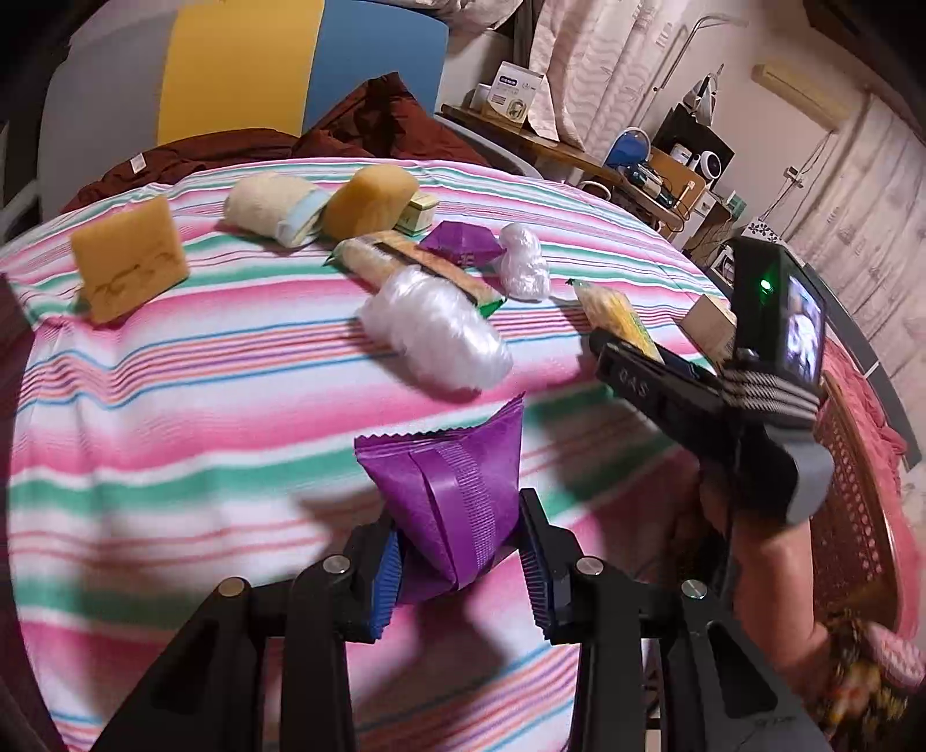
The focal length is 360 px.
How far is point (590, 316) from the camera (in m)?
0.241
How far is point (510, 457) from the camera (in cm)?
10.4
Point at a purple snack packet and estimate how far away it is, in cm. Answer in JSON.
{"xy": [452, 492], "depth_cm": 8.8}
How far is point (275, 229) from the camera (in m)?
0.184
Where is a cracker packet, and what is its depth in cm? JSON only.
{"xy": [617, 310], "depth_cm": 23.3}
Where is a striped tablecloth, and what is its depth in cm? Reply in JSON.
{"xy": [174, 405], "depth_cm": 11.7}
